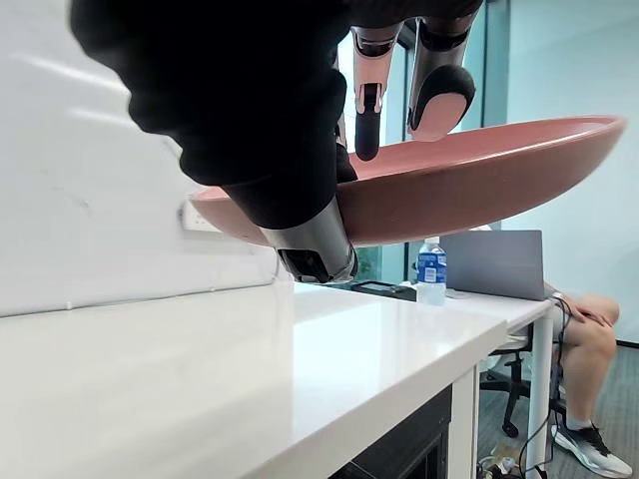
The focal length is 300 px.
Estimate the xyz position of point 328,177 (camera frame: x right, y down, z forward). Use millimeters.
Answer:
(4, -16, 66)

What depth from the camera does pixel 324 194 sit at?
0.226ft

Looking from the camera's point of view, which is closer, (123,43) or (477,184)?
(123,43)

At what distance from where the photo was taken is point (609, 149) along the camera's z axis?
82mm

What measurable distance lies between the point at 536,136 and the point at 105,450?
231mm

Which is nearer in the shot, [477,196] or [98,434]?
[477,196]

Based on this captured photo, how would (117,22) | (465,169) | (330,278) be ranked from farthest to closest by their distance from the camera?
(330,278)
(465,169)
(117,22)

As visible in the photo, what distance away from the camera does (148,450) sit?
0.117 meters

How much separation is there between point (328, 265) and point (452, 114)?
0.264ft

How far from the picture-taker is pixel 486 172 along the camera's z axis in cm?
6.8

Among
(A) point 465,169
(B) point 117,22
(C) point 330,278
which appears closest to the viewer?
(B) point 117,22

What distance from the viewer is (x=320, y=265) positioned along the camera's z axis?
0.087 metres

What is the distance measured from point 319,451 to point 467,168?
13.5 cm

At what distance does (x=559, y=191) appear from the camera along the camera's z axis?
7.7cm

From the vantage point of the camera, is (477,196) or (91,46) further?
(477,196)

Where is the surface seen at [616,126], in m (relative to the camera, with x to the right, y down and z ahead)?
(0.082, -0.034, 0.080)

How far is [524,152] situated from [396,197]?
0.093 ft

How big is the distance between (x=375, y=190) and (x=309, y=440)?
115 mm

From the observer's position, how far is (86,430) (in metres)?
0.127

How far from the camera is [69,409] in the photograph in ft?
0.466

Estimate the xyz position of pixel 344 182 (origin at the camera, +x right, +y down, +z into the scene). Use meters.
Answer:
(0.009, -0.020, 0.086)

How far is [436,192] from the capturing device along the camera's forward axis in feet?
0.237

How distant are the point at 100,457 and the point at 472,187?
15.4cm
